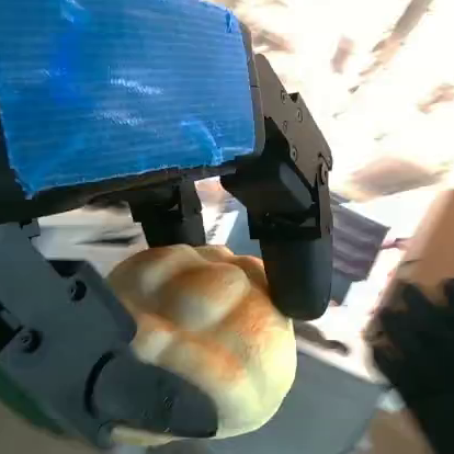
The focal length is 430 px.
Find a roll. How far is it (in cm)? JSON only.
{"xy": [200, 341], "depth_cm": 11.0}
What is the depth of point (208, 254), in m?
0.142
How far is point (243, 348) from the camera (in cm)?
11.5
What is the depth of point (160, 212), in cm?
16.1
